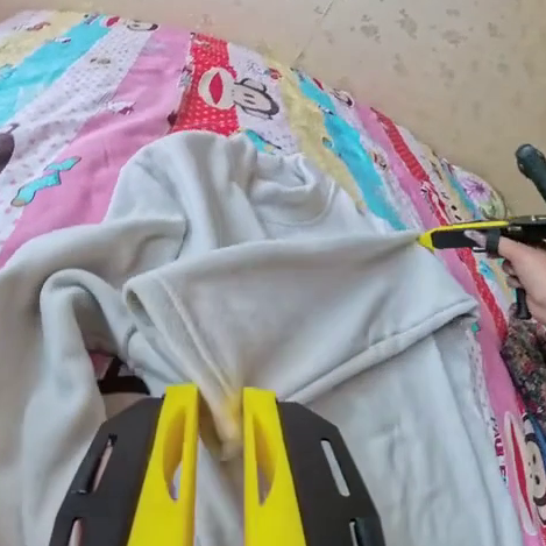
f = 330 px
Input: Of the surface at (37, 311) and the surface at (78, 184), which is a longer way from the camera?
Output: the surface at (78, 184)
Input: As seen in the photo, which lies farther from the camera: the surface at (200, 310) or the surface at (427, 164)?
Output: the surface at (427, 164)
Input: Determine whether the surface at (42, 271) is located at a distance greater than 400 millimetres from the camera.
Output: no
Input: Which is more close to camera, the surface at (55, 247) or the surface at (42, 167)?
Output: the surface at (55, 247)
